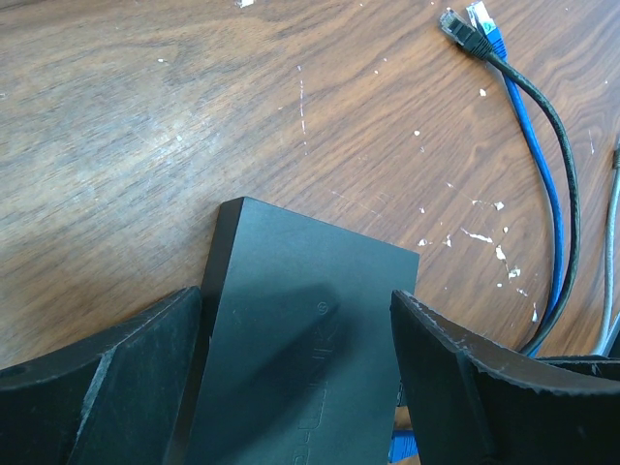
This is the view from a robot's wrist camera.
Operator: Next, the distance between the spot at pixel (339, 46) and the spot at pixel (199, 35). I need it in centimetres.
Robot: The real-world distance between the spot at pixel (339, 46) and the spot at pixel (199, 35) is approximately 7.7 cm.
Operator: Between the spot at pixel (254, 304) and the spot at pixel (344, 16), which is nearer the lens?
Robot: Measured from the camera, the closer of the spot at pixel (344, 16) and the spot at pixel (254, 304) is the spot at pixel (254, 304).
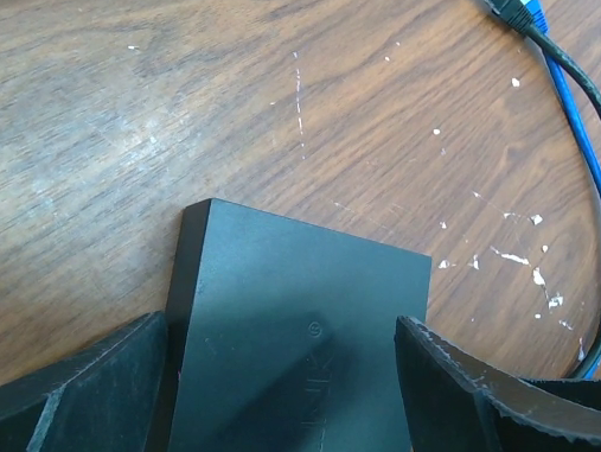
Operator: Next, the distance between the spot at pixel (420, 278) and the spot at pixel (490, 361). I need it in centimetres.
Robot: The real-world distance between the spot at pixel (420, 278) and the spot at pixel (490, 361) is approximately 10.3 cm.
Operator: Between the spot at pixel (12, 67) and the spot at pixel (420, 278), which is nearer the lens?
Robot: Measured from the camera, the closer of the spot at pixel (420, 278) and the spot at pixel (12, 67) is the spot at pixel (12, 67).
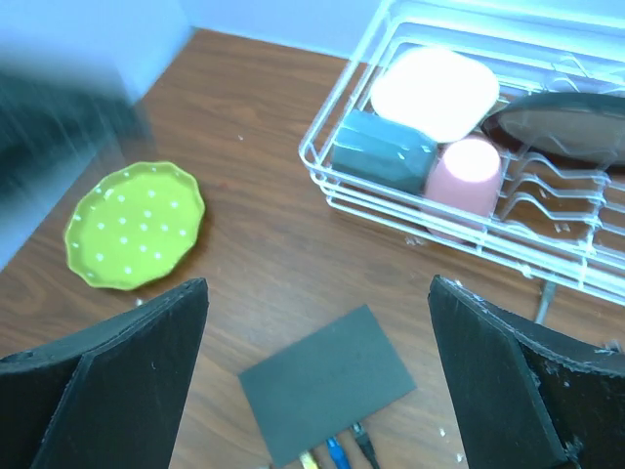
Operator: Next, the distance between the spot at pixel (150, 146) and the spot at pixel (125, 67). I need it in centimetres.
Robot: The real-world distance between the spot at pixel (150, 146) and the spot at pixel (125, 67) is approximately 15.9 cm.
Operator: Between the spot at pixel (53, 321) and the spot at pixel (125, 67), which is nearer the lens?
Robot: Measured from the camera, the closer of the spot at pixel (125, 67) and the spot at pixel (53, 321) is the spot at pixel (53, 321).
